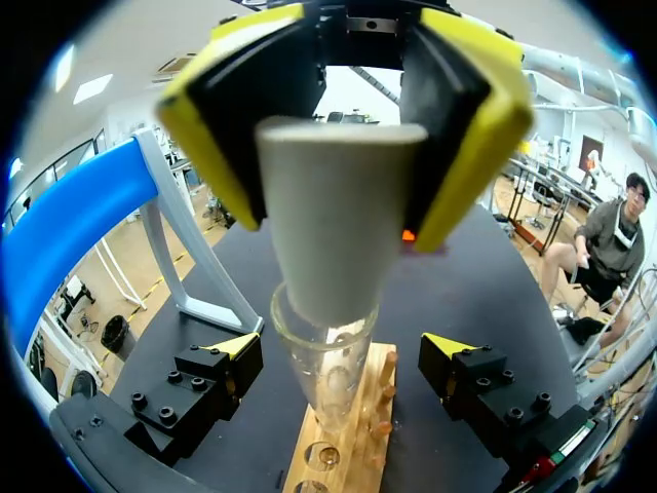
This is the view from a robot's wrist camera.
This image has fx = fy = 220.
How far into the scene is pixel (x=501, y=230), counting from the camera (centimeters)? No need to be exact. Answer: 45 cm
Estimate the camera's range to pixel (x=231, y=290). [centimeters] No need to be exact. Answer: 23 cm
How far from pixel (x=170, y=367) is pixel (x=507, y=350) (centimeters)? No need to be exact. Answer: 46 cm
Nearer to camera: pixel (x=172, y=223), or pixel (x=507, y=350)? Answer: pixel (x=172, y=223)
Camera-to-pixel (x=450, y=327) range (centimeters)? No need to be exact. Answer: 26 cm
